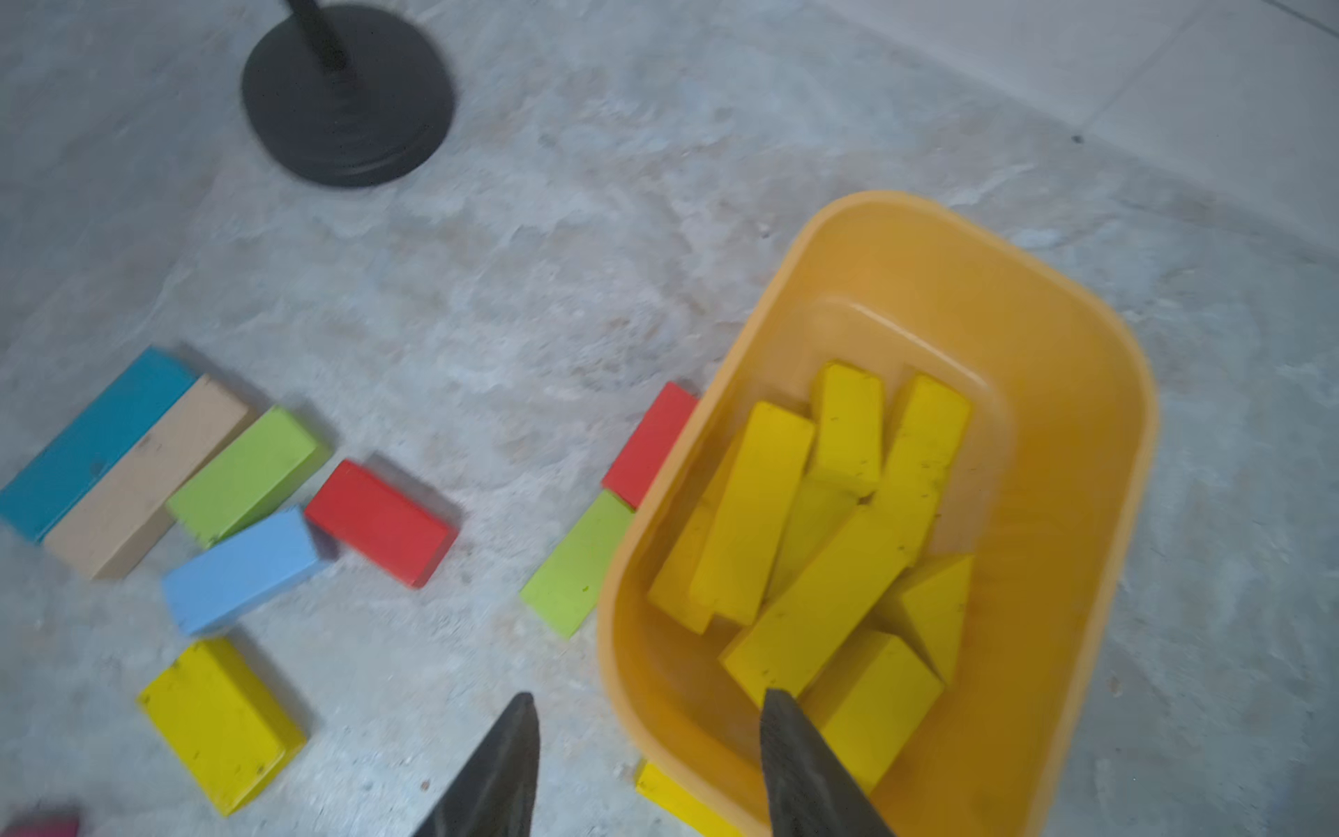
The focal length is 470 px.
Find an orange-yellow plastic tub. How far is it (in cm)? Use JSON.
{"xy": [899, 291], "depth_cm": 25.1}
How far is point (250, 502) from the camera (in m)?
0.214
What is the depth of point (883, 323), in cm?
26.7
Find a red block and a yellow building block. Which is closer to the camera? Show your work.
Red block: pixel (356, 510), depth ≈ 21.6 cm
Yellow building block: pixel (211, 707), depth ≈ 19.4 cm
Comparison: 19.4 < 21.6
Closer: yellow building block
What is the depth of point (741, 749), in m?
0.211
